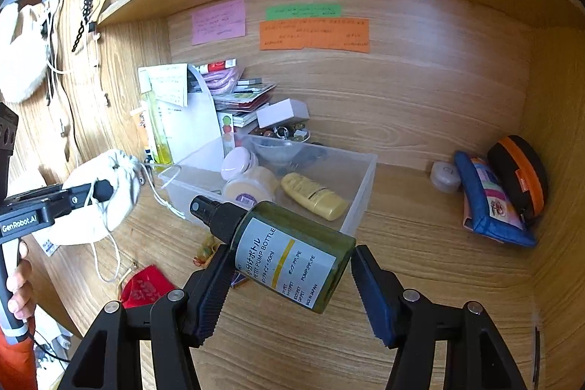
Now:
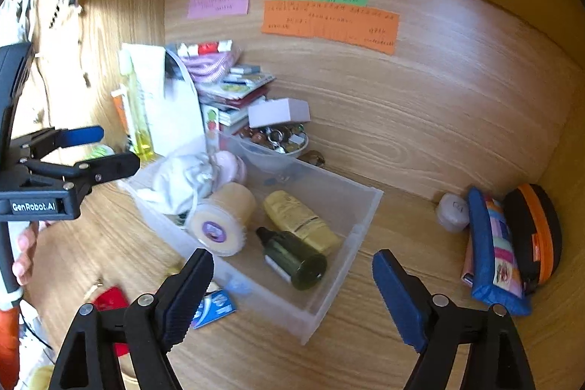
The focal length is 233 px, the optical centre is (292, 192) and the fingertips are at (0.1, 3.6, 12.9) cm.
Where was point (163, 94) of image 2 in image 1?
[187, 103]
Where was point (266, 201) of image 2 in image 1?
[283, 180]
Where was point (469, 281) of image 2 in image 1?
[470, 225]
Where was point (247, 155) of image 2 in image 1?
[259, 151]
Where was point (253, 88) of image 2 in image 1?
[260, 94]
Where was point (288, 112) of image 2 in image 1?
[291, 109]
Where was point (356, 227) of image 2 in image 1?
[360, 190]
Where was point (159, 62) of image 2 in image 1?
[182, 76]
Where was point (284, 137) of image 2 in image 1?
[290, 133]
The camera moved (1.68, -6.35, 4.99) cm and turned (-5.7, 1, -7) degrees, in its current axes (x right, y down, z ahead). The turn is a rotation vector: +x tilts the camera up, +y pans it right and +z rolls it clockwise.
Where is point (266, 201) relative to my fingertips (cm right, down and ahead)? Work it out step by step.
In image 1: (283, 180)
Lens distortion: small
Corrected for the turn = (283, 180) rotated by (5.7, -1, 7) degrees = (282, 155)
Parallax in y = 155 - 201 = -46 px
Pixels from centre = 155 - 192 = -37 px
Depth = (focal length * move down - pixels from centre * move ahead) / parallax = (233 * (-6.35) - (-37) * 4.99) / (-46) = (-1479.55 - (-184.63)) / (-46) = -1294.92 / (-46) = 28.2 cm
Right of the camera = (x - centre x) * depth / focal length = (266 - 292) * 28.2 / 233 = -3.1 cm
Down from the camera = (y - centre y) * depth / focal length = (201 - 192) * 28.2 / 233 = 1.1 cm
From the fingertips = (right, down, depth) - fingertips = (-3.1, 1.1, 28.2) - (0.1, 3.6, 12.9) = (-3.2, -2.5, 15.3) cm
Is that point where the fingertips would close? no
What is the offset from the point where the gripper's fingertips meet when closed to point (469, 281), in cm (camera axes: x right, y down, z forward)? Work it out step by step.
In image 1: (470, 225)
Lens distortion: too large to triangulate
Estimated depth: about 22.5 cm
Right of the camera: about 23.7 cm
Down from the camera: about 11.8 cm
From the fingertips = (right, down, depth) - fingertips = (23.7, 11.8, 22.5) - (0.1, 3.6, 12.9) = (23.6, 8.2, 9.6) cm
Is that point where the fingertips would close? no
